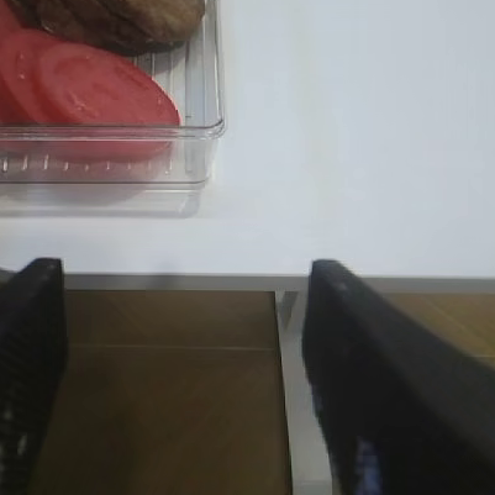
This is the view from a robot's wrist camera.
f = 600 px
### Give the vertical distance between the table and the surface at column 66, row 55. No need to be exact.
39 mm

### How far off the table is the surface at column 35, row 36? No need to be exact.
42 mm

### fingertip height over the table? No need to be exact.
151 mm

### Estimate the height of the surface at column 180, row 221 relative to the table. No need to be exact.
0 mm

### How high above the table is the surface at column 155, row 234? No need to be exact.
0 mm

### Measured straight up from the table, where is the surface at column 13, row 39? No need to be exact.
51 mm

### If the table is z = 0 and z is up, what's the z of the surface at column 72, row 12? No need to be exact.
43 mm

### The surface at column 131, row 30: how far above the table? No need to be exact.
33 mm

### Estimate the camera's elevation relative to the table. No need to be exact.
265 mm

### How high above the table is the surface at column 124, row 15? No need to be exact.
43 mm

